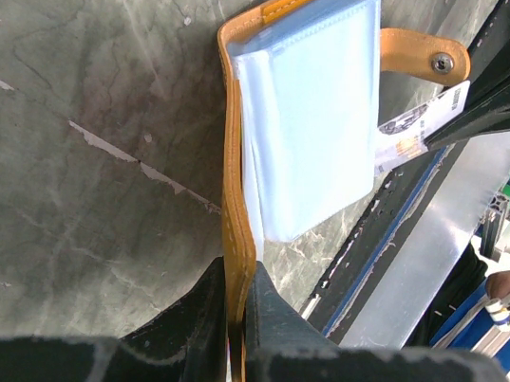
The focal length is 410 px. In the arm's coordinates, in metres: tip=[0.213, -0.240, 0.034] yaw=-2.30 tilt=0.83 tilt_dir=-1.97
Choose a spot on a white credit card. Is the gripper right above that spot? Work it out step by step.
White credit card: at (405, 132)
Spot straight below the gripper: (192, 232)
Offset right in the picture ≈ 0.120 m
Offset up in the picture ≈ 0.014 m
Picture right, in the arm's axes = (cos(yaw), sin(yaw)) = (cos(-2.30), sin(-2.30)) = (-0.666, -0.746)
Picture up, in the arm's axes = (-sin(yaw), cos(yaw)) = (0.746, -0.666)
Move = offset right × picture right + offset up × picture up = 0.120 × (-0.666, -0.746) + 0.014 × (0.746, -0.666) = (-0.069, -0.099) m
Target = tip + move = (0.213, -0.240) + (-0.069, -0.099) = (0.144, -0.339) m
Length of the move = √((-0.069)² + (-0.099)²) = 0.121 m
Lined up (within 0.02 m)? 0.121 ≥ 0.02, so no
